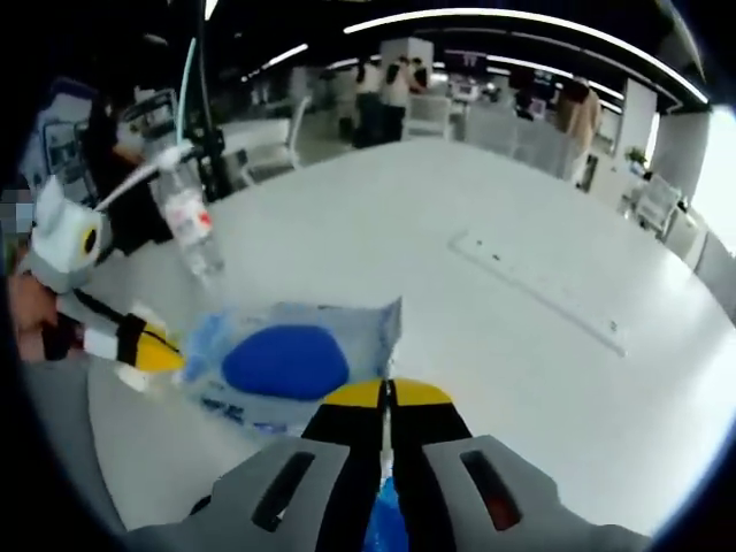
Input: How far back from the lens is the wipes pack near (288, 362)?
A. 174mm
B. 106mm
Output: A.
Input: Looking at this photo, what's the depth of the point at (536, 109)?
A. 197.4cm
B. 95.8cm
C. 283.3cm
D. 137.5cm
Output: A.
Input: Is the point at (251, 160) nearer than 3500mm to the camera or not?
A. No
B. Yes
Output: B.
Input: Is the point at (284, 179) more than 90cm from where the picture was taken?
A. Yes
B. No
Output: B.
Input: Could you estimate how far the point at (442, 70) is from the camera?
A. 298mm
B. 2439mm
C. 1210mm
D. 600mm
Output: B.
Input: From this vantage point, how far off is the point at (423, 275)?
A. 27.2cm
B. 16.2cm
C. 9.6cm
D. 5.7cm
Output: A.
